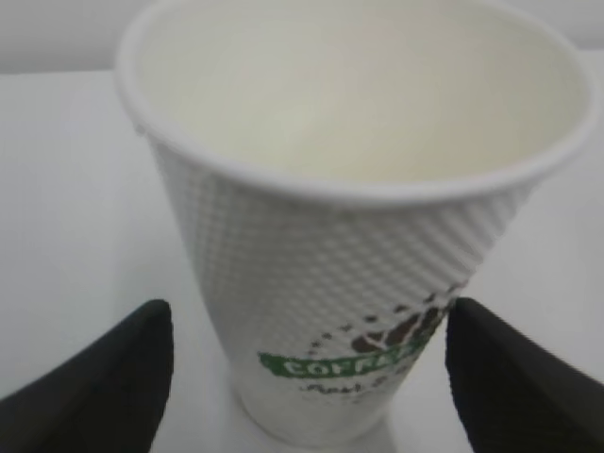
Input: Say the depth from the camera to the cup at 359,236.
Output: 6.4 centimeters
